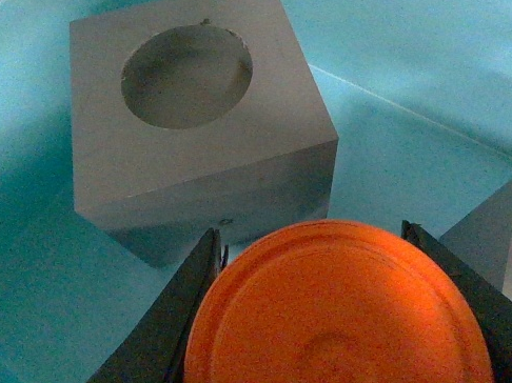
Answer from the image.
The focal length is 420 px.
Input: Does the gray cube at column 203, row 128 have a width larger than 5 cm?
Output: Yes.
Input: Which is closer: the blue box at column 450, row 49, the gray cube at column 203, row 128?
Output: gray cube
